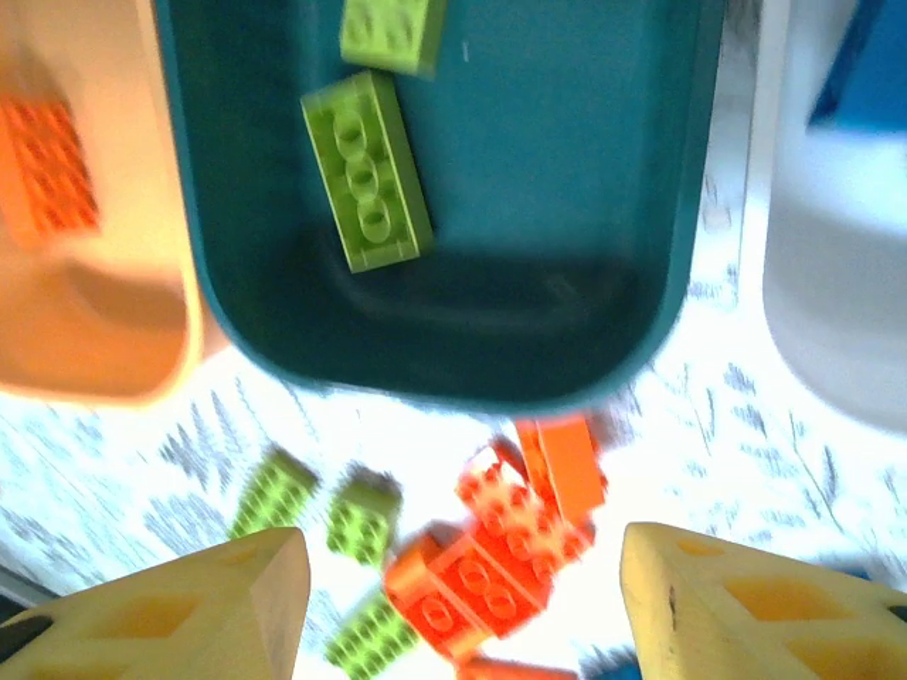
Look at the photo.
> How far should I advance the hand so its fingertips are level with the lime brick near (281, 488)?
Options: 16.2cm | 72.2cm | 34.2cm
16.2cm
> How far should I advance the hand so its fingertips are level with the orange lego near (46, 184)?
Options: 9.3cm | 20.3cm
20.3cm
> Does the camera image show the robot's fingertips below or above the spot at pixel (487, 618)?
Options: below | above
above
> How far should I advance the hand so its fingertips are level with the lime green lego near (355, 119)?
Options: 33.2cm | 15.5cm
15.5cm
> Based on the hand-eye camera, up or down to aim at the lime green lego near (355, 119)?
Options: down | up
up
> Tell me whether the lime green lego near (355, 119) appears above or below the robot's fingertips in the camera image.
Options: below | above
above
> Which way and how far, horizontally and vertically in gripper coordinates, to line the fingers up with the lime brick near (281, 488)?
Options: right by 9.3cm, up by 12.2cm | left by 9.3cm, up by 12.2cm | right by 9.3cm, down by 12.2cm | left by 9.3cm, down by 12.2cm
left by 9.3cm, down by 12.2cm
